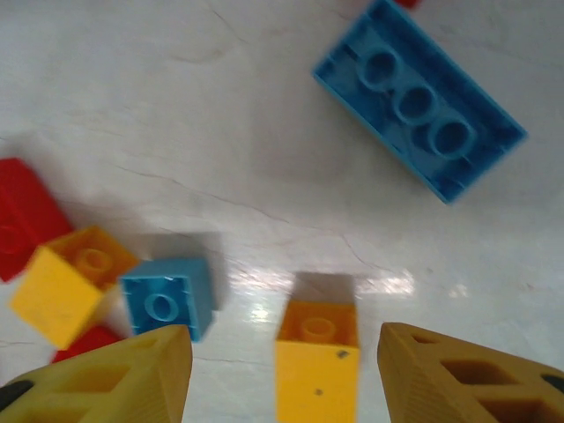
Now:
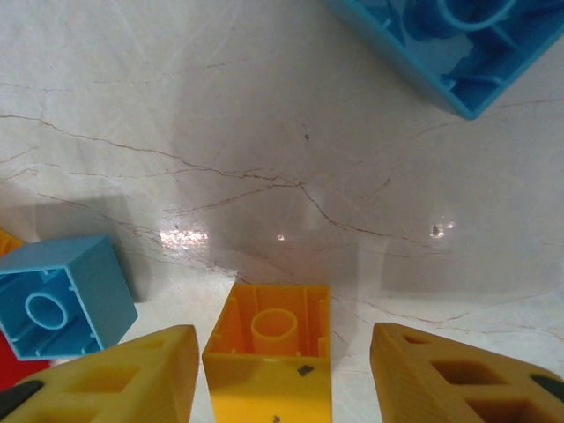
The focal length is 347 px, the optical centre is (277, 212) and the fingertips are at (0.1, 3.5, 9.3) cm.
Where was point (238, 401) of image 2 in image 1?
[292, 374]
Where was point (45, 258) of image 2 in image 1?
[166, 270]
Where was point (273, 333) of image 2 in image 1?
[317, 332]
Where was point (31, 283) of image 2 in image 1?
[153, 286]
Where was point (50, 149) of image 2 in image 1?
[175, 198]
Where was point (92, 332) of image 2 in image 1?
[194, 324]
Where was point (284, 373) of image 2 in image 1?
[327, 355]
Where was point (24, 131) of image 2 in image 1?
[160, 185]
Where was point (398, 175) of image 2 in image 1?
[407, 233]
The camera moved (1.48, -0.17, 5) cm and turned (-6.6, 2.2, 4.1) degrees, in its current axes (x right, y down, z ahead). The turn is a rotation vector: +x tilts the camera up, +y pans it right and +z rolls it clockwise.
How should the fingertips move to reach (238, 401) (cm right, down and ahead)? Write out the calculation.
Match in image 1: (292, 374)
Lens distortion: small
With the camera's turn undone = (292, 374) rotated by (6.6, -2.2, -4.1) degrees = (288, 327)
Shift in y = 327 - 401 = -74 px
Pixels from centre = 327 - 212 = 115 px
Depth = (focal length * move down - pixels from centre * move ahead) / shift = (347 * (-0.17) - 115 * 5) / (-74) = (-58.99 - 575) / (-74) = -633.99 / (-74) = 8.6 cm
Right of the camera = (x - centre x) * depth / focal length = (238 - 277) * 8.6 / 347 = -1.0 cm
Down from the camera = (y - centre y) * depth / focal length = (401 - 212) * 8.6 / 347 = 4.7 cm
From the fingertips = (right, down, depth) - fingertips = (-1.0, 4.7, 8.6) - (0.1, 3.5, 9.3) = (-1.1, 1.2, -0.7) cm
Between the fingers? yes
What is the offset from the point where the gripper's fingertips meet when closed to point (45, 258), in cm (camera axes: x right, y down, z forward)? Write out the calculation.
Match in image 1: (166, 270)
Lens distortion: small
With the camera's turn undone = (166, 270) rotated by (6.6, -2.2, -4.1) degrees = (156, 238)
Shift in x = 156 - 45 = 111 px
Pixels from centre = 156 - 277 = -121 px
Depth = (focal length * move right - pixels from centre * move ahead) / shift = (347 * 1.48 - (-121) * 5) / 111 = (513.56 - (-605)) / 111 = 1118.56 / 111 = 10.1 cm
Right of the camera = (x - centre x) * depth / focal length = (45 - 277) * 10.1 / 347 = -6.8 cm
Down from the camera = (y - centre y) * depth / focal length = (258 - 212) * 10.1 / 347 = 1.3 cm
From the fingertips = (right, down, depth) - fingertips = (-6.8, 1.3, 10.1) - (0.1, 3.5, 9.3) = (-6.9, -2.2, 0.8) cm
Between the fingers? no
